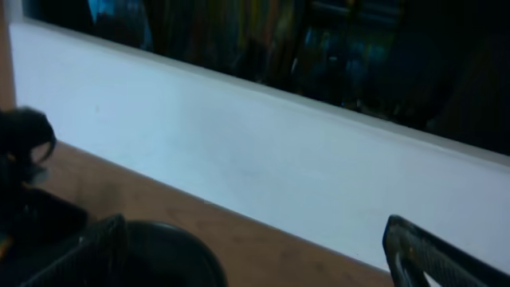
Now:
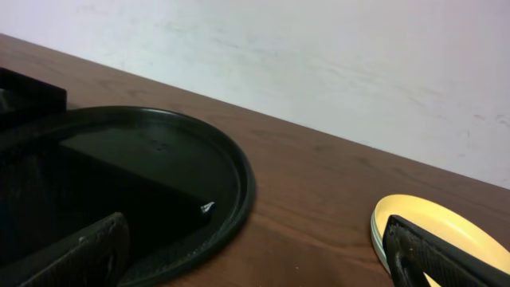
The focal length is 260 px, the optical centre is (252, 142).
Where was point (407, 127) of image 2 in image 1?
[358, 237]
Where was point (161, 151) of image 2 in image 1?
[160, 266]
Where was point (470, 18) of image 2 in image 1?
[395, 165]
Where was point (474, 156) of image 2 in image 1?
hidden
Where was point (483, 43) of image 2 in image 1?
[405, 183]
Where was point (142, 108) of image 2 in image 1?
[147, 222]
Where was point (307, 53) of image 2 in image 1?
[280, 174]
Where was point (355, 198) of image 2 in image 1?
out of view
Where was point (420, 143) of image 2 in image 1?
[369, 249]
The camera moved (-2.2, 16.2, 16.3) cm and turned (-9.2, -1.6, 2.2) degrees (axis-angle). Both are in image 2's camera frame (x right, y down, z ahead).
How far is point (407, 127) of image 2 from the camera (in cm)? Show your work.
In image 1: (358, 237)
Lens distortion: small
Corrected for the turn = (358, 237) rotated by (9.2, 1.6, -2.2) degrees = (365, 189)
Disparity in y = 189 − 127 = 62 px
Pixels from centre = 189 − 142 = 47 px
Depth = (focal length × move down − pixels from centre × move ahead) ÷ disparity = (260 × 16.2 − 47 × 16.3) ÷ 62 = (4212 − 766.1) ÷ 62 = 3445.9 ÷ 62 = 55.6 cm
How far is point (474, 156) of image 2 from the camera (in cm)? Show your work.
In image 1: hidden, so can't triangulate
Depth ≈ 53.7 cm
